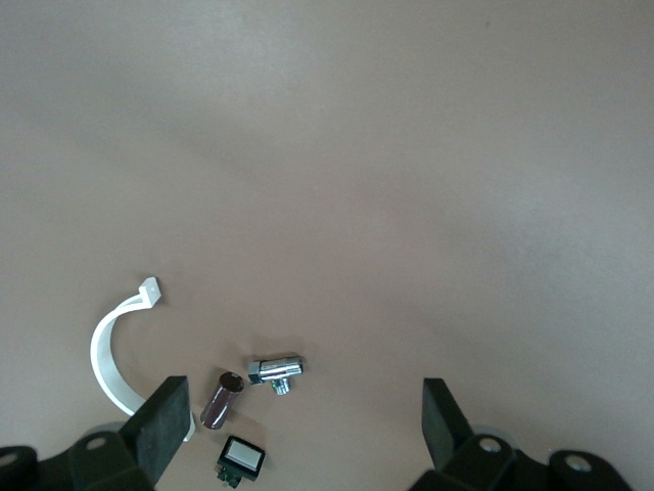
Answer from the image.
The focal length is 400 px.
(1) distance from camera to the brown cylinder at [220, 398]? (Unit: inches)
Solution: 17.2 inches
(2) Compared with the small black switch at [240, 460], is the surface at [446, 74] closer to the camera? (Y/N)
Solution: Y
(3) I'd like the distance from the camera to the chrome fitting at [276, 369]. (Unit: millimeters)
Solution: 429 millimeters
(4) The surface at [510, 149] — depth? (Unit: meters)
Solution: 0.359 meters
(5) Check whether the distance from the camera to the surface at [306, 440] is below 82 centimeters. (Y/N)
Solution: Y
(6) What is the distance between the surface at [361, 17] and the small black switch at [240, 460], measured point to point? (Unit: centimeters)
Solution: 48.2 centimeters
